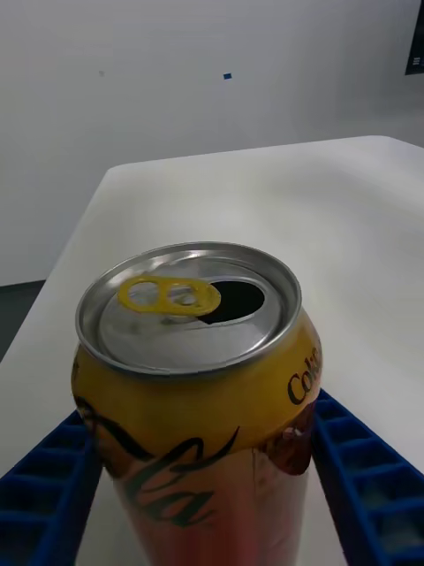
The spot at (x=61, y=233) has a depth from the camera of 1.6 m.
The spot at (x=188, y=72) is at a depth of 1.2 m.
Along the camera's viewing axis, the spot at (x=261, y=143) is 1.4 m out.
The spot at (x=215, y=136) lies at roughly 1.4 m from the camera.
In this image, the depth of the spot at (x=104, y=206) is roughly 0.5 m.
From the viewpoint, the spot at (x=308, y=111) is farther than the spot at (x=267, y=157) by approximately 0.7 m.
